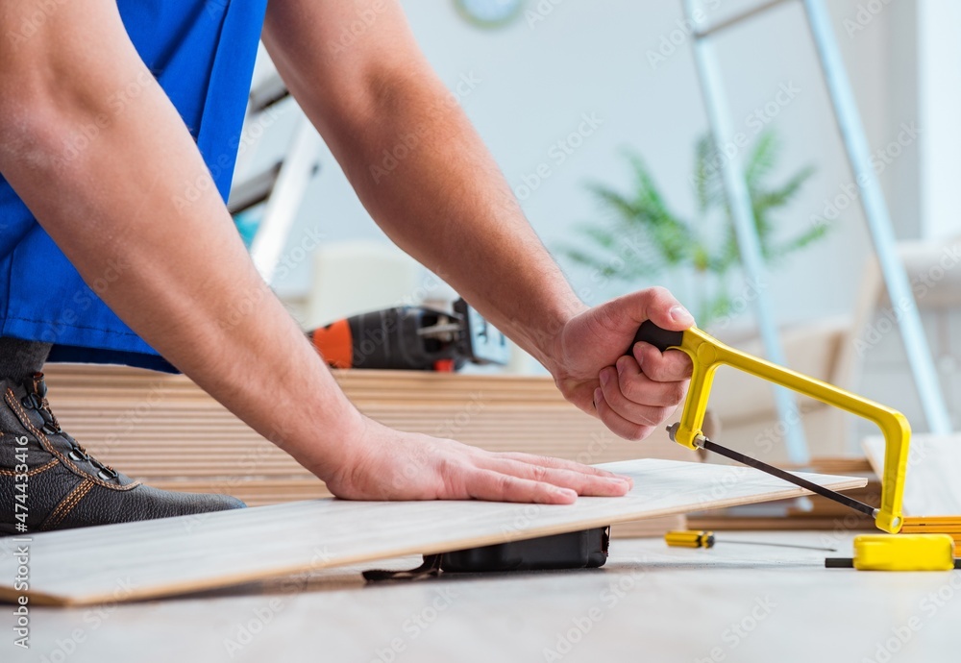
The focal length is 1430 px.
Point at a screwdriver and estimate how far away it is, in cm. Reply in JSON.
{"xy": [710, 541], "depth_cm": 126.6}
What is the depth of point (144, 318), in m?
0.98
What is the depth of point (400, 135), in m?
1.32
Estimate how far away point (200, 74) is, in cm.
123.3
